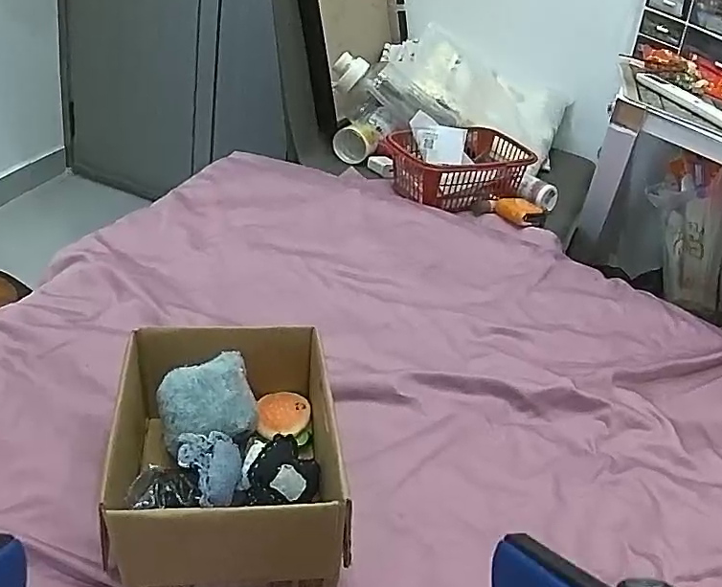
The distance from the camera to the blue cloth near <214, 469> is 471 millimeters.
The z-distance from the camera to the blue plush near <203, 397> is 502 millimeters.
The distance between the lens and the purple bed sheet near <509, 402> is 649 millimeters.
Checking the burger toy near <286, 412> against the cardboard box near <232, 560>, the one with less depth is the cardboard box.
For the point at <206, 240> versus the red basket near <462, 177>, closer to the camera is the point at <206, 240>.
